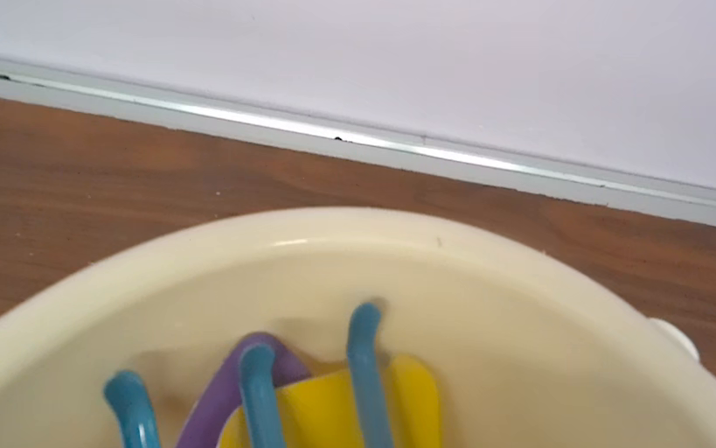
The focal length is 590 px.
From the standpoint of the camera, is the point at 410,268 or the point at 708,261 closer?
the point at 410,268

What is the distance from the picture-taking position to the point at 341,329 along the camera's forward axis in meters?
0.17

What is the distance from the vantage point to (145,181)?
16.12 inches

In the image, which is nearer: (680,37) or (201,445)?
(201,445)

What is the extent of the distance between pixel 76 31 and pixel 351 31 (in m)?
0.19

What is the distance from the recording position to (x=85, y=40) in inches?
16.12

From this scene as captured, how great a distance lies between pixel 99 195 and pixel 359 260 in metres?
0.30

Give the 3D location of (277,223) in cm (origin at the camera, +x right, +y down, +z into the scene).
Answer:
(-2.0, 0.0, 15.2)

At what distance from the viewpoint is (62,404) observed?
148mm

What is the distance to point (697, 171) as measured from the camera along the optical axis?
434 millimetres

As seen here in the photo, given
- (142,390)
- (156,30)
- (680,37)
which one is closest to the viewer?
(142,390)

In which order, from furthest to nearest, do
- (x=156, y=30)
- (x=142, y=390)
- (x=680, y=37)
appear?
(x=156, y=30)
(x=680, y=37)
(x=142, y=390)

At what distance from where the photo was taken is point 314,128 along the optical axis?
1.421 ft

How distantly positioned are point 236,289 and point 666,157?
386 mm

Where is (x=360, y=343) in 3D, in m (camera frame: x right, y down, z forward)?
(0.002, 0.030, 0.160)

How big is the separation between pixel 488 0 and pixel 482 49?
0.03 m

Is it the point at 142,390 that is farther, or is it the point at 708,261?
the point at 708,261

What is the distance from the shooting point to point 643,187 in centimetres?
44.9

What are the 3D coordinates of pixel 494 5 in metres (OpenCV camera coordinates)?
(0.086, -0.126, 0.356)

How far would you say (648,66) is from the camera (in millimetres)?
374

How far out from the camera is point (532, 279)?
0.501 ft

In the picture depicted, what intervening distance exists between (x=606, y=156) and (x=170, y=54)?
1.062 feet
